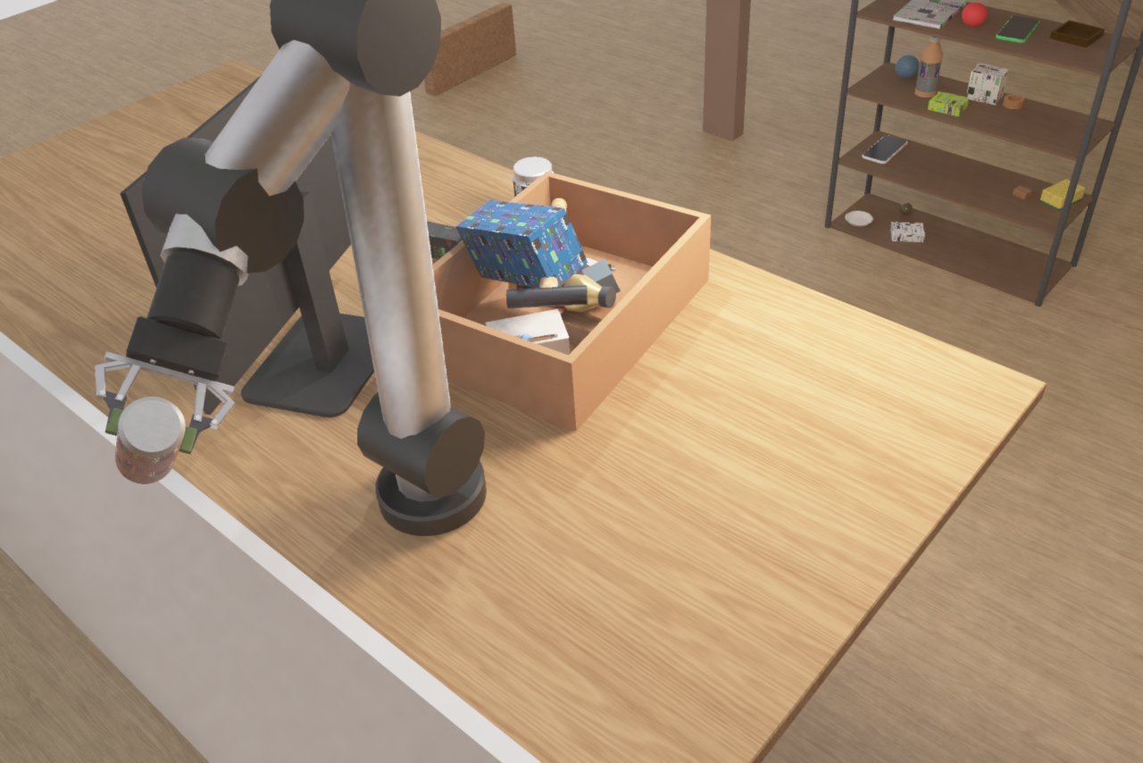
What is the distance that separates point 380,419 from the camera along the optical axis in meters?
1.24

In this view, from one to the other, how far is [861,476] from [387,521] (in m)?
0.60

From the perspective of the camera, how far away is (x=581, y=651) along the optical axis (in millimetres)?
1146

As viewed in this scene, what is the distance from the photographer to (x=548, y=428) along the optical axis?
1422mm

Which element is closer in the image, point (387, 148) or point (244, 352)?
point (387, 148)

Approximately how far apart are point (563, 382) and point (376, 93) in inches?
20.42

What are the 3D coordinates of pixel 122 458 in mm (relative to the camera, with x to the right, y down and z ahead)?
(-396, 68, 919)

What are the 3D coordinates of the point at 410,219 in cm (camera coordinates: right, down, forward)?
(-16.2, -16.3, 104.9)

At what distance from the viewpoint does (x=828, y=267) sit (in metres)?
3.14

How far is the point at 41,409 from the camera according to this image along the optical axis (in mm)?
1309

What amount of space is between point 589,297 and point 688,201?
2.06 metres

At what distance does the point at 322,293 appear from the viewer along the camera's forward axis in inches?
57.54

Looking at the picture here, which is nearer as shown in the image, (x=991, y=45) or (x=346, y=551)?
(x=346, y=551)

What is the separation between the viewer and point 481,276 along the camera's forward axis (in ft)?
5.21

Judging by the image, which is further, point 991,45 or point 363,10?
point 991,45

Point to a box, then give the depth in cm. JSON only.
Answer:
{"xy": [521, 243], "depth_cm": 143.9}

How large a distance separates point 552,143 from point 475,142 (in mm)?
289

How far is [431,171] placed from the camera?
77.95 inches
